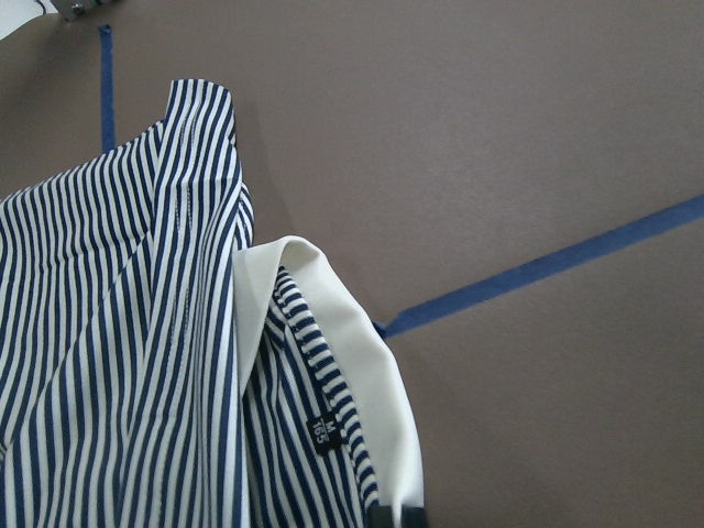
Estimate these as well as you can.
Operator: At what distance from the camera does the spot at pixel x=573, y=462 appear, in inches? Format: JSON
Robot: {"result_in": 7.2}
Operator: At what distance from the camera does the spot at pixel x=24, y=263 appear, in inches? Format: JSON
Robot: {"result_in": 11.6}
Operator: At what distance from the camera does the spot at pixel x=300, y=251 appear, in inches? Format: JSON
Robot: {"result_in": 8.9}
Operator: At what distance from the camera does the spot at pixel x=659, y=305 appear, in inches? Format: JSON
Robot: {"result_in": 8.0}
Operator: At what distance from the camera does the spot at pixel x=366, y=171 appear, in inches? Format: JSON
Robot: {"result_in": 10.9}
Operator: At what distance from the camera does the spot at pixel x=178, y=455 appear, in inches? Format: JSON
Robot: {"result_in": 8.3}
